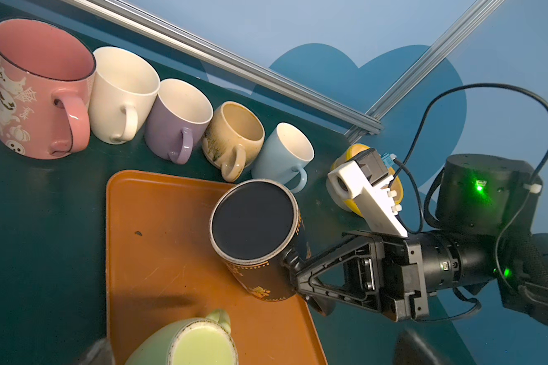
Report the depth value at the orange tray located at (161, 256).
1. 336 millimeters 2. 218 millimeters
1
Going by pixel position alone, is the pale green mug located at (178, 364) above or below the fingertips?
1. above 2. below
2
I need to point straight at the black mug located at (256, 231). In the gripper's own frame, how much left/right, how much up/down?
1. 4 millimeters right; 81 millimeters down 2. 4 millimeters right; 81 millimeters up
1
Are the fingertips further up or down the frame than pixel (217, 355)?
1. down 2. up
2
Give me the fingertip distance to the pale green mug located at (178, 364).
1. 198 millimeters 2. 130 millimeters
2
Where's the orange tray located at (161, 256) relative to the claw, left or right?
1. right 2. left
2
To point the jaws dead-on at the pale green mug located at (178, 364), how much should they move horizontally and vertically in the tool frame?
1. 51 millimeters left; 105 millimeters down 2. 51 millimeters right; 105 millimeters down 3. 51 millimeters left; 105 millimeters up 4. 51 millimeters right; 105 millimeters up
1
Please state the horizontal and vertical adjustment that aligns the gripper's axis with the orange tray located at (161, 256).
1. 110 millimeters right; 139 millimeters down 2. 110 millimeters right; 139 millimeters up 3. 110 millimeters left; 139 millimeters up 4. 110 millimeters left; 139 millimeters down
4
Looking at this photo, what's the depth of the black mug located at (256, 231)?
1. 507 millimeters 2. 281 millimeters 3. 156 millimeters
2
